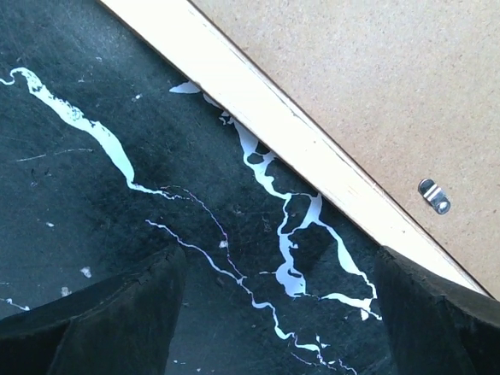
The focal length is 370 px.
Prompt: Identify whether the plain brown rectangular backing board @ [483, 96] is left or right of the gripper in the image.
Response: Right, no doubt.

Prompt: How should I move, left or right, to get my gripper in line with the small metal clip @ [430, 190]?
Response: Looks like right.

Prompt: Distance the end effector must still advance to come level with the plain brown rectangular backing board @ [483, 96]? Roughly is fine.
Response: 6 centimetres in the pointing direction.

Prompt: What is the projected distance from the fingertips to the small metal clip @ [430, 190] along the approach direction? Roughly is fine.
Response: I'd say 3 centimetres.

